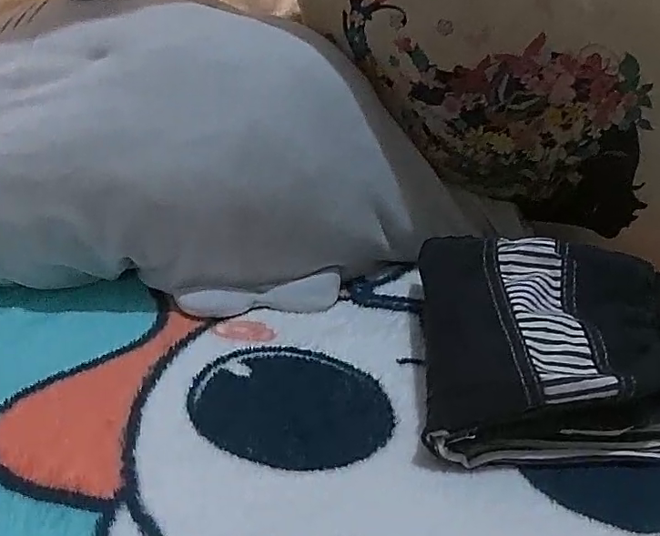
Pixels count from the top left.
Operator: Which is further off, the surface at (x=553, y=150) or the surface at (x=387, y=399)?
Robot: It's the surface at (x=553, y=150).
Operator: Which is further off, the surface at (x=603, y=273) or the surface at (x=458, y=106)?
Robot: It's the surface at (x=458, y=106).
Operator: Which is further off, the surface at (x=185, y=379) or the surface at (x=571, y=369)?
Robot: It's the surface at (x=185, y=379).
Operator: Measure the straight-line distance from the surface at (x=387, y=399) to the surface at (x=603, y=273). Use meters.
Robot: Best guess: 0.140 m.
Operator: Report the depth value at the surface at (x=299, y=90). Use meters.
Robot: 0.321 m from the camera.
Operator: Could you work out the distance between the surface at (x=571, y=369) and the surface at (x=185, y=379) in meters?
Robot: About 0.192 m apart.
